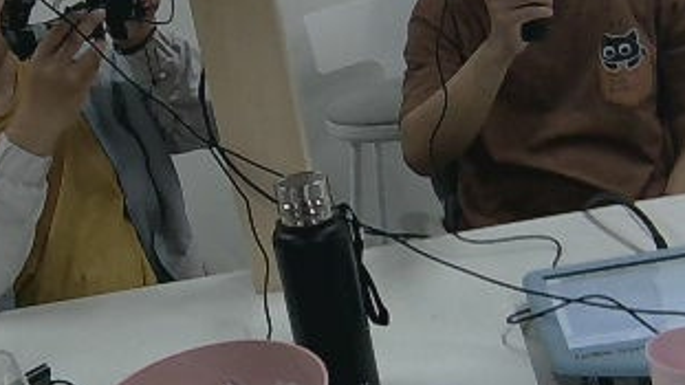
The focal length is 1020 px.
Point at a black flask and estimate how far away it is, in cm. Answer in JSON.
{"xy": [331, 300], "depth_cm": 89.0}
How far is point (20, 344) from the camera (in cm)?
129.5
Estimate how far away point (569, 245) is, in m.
1.170
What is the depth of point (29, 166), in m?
1.220
